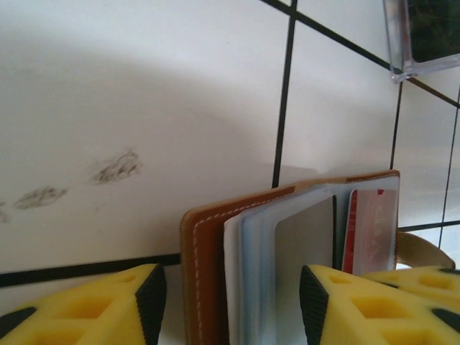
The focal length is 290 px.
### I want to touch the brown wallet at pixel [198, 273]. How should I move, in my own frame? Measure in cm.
0.9 centimeters left, 1.5 centimeters up and 1.3 centimeters back in the gripper frame.

